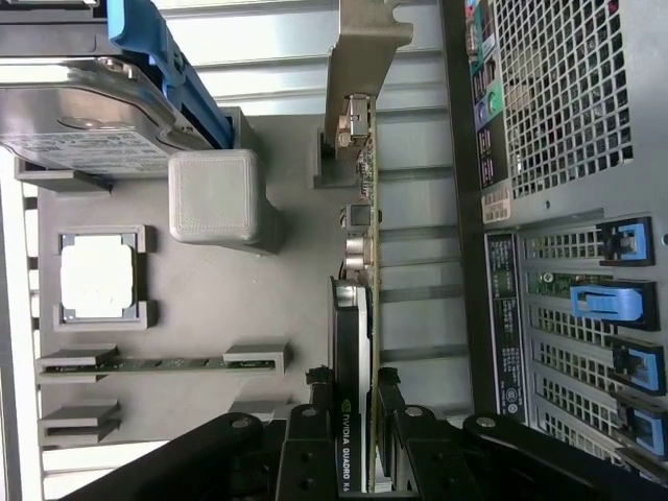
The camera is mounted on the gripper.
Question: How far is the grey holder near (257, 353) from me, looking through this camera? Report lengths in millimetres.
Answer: 248 millimetres

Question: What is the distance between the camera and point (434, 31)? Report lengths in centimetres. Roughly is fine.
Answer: 27 centimetres

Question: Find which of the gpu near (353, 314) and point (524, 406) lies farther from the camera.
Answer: point (524, 406)

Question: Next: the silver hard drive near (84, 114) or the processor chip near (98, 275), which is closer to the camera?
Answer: the silver hard drive

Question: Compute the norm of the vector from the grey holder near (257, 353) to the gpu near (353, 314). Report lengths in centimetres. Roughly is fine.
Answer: 13 centimetres

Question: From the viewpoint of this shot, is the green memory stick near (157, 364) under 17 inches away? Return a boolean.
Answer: true

